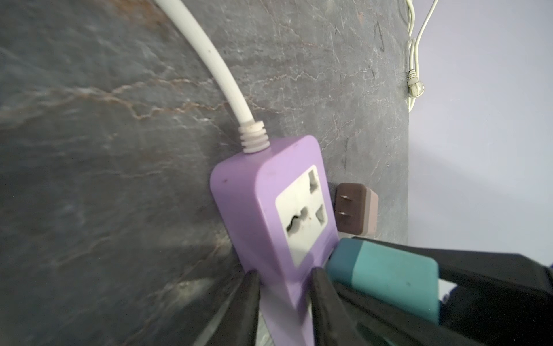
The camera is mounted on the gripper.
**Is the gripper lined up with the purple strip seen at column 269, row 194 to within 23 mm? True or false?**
false

